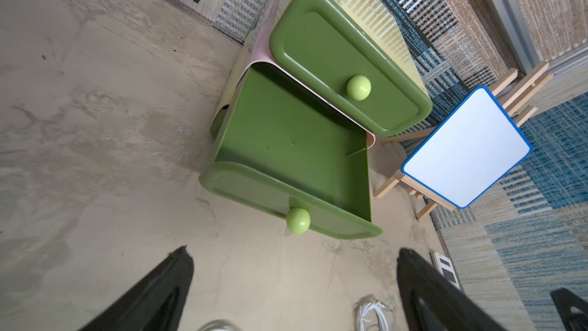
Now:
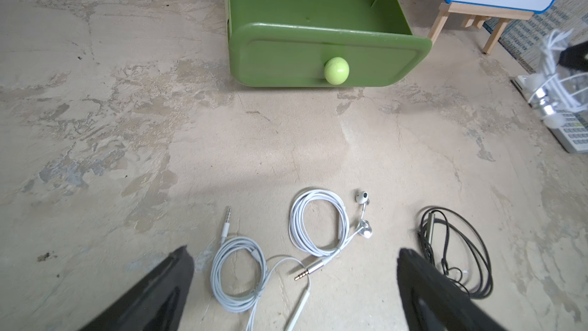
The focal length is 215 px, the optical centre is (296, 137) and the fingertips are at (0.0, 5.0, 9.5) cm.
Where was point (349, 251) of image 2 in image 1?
out of view
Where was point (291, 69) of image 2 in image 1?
[258, 199]
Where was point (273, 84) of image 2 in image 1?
[235, 196]
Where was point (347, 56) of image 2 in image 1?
[311, 211]
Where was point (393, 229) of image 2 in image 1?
out of view
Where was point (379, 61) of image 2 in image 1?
[337, 225]
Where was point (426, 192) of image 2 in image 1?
out of view
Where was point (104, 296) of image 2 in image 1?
out of view
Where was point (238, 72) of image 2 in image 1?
[205, 182]
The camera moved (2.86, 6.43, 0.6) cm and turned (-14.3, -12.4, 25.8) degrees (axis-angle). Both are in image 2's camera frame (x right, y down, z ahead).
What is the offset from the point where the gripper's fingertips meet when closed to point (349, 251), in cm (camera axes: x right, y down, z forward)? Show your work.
In image 1: out of view, so can't triangulate
Depth by eye ~ 22.6 cm
Right of the camera ~ 5.6 cm
Down from the camera ~ 11.2 cm
From the fingertips = (right, down, depth) - fingertips = (5.6, 11.2, 22.6) - (0.0, 5.0, 9.5) = (5.6, 6.2, 13.1) cm
Between the fingers? no
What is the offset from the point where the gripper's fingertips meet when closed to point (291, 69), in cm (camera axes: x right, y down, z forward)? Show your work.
In image 1: (258, 199)
Lens distortion: small, but non-square pixels can throw off triangulation
Depth by eye ~ 20.4 cm
Right of the camera ~ -0.4 cm
Down from the camera ~ -6.0 cm
From the fingertips = (right, down, depth) - fingertips = (-0.4, -6.0, 20.4) - (0.0, 5.0, 9.5) = (-0.4, -11.0, 10.9) cm
Between the fingers? no
